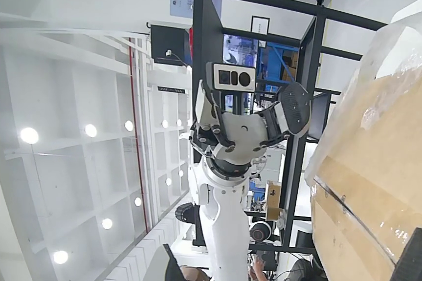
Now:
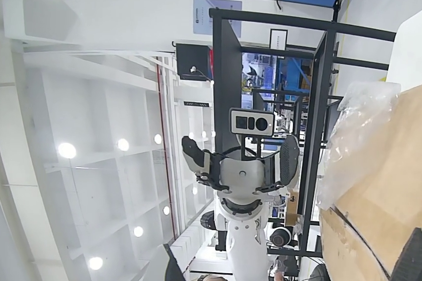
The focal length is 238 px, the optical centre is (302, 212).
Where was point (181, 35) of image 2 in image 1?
[156, 17]
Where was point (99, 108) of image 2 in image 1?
[65, 91]
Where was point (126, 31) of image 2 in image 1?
[97, 8]
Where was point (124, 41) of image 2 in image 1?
[95, 20]
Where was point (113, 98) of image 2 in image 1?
[81, 80]
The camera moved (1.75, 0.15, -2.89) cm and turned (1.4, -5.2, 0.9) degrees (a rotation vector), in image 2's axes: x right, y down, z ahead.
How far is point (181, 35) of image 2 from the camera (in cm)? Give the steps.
In image 1: (156, 17)
Lens distortion: too large to triangulate
Depth ~ 291.4 cm
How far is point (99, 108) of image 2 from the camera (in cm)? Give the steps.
In image 1: (65, 91)
Lens distortion: too large to triangulate
Depth ~ 343.9 cm
